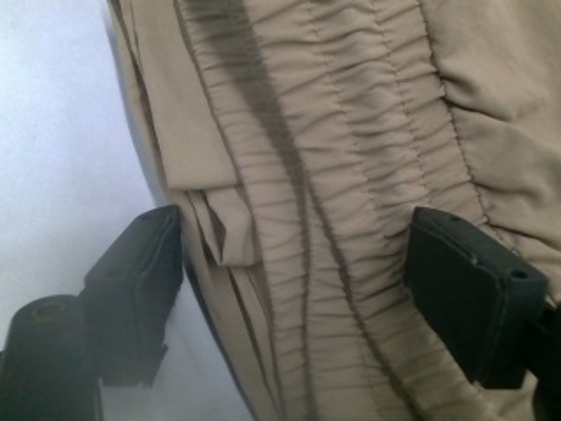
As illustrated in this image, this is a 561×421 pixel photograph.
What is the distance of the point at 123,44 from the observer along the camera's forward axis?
0.095 metres

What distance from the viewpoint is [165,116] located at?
8.7 cm

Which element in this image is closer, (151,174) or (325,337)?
(325,337)

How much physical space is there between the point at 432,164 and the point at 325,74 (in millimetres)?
33

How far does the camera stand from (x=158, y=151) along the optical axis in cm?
9.7

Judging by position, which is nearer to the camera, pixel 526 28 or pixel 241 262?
pixel 241 262

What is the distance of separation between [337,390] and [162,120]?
2.80 inches

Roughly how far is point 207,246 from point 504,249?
60 mm

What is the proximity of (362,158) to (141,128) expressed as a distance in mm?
60

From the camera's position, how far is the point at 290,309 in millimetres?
83

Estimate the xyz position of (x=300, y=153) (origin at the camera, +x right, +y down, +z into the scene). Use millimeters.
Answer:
(4, -12, 84)

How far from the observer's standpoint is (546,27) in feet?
0.348

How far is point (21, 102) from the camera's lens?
10.8 centimetres

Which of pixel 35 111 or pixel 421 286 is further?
pixel 35 111

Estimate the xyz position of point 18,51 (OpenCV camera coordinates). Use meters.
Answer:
(-0.081, -0.049, 0.112)

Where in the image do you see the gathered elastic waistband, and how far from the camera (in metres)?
(311, 218), 0.085 metres

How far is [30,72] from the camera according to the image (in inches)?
4.37

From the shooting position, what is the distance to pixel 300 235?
8.5 centimetres
